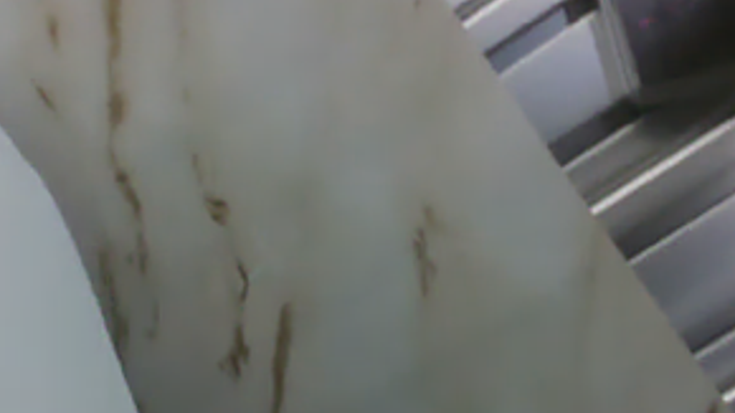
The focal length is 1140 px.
Q: How far into the scene is point (586,219), counting from the camera (mm)?
A: 412 mm
Q: Depth reading at point (492,115) (mm)?
A: 412 mm
Q: How far do you reckon point (373,168) is from point (604,125) (mm)?
A: 80 mm
Q: So how far away from us is point (373,168) in this picture (mm)?
A: 412 mm
Q: I'd like the distance from the camera to point (604,125). Answer in mm.
A: 414 mm
Q: What's the camera depth reading for point (467,51) (mm)?
A: 412 mm
Q: Point (191,158) is how far from the camera (mm)?
A: 412 mm
